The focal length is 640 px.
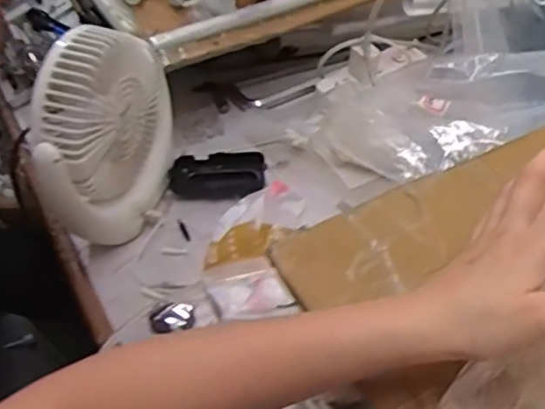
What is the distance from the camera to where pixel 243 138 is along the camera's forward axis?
0.802m

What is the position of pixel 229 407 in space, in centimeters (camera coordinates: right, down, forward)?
(-2.3, 11.1, 34.8)

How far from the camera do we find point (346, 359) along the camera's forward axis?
1.127ft

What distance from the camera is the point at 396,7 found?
2.889 ft

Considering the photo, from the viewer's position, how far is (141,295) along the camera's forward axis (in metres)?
0.649

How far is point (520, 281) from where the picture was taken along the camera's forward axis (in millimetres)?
347

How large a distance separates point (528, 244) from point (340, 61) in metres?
0.542

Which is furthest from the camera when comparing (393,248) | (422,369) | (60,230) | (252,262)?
(60,230)

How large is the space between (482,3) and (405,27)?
109 millimetres

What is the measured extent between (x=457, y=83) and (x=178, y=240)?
353 millimetres

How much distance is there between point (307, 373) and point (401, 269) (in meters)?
0.156

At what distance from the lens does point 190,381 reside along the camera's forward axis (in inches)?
13.37

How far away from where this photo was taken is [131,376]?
1.114 feet

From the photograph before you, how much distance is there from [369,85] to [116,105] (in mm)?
308

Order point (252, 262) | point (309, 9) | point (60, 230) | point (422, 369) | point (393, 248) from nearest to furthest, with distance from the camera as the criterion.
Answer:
1. point (422, 369)
2. point (393, 248)
3. point (252, 262)
4. point (60, 230)
5. point (309, 9)

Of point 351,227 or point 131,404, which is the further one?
point 351,227

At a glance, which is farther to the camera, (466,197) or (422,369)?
(466,197)

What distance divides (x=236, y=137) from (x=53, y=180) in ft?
0.917

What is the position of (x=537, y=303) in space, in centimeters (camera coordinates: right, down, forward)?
(13.9, 5.2, 33.3)

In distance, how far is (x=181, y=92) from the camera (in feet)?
2.891

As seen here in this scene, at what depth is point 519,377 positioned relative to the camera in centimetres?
38.6

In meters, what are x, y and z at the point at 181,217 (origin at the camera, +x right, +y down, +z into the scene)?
(-0.103, 0.014, 0.720)

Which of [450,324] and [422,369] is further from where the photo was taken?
[422,369]
